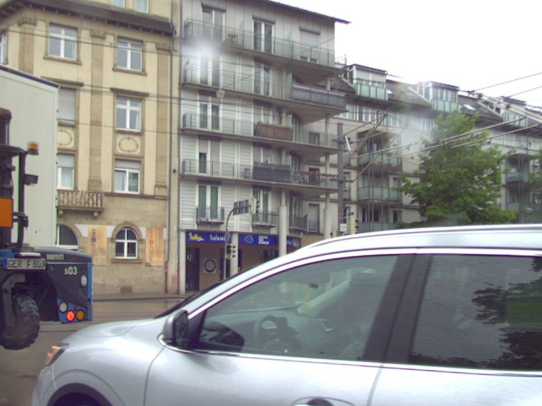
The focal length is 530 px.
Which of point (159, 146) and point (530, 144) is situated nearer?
point (159, 146)

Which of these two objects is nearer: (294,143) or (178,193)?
(178,193)

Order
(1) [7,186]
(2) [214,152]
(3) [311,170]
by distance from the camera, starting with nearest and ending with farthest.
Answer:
(1) [7,186] < (2) [214,152] < (3) [311,170]

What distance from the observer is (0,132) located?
6114 millimetres

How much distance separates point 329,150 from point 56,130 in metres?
31.9

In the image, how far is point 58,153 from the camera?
272 inches

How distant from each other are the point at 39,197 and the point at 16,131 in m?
0.86

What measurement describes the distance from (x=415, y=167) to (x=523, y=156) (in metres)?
13.0

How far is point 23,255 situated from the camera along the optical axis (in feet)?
16.5

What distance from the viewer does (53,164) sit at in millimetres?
6892

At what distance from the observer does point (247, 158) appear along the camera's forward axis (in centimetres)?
3497

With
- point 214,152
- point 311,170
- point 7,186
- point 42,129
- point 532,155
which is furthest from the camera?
point 532,155

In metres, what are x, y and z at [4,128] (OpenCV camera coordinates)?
(-3.20, -0.90, 6.05)

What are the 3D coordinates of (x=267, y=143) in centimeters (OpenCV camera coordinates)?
(-34, -381, 3561)

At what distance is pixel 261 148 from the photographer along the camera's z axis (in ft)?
117

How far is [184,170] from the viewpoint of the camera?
105ft

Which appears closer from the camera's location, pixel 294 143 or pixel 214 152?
pixel 214 152

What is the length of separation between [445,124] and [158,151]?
2430 centimetres

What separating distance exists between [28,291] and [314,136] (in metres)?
39.1

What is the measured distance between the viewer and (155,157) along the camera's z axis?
3106 centimetres

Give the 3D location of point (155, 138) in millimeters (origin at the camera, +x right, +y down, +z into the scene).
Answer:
(-6850, -3748, 31146)

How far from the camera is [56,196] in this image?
22.6 feet

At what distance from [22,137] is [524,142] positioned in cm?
5885
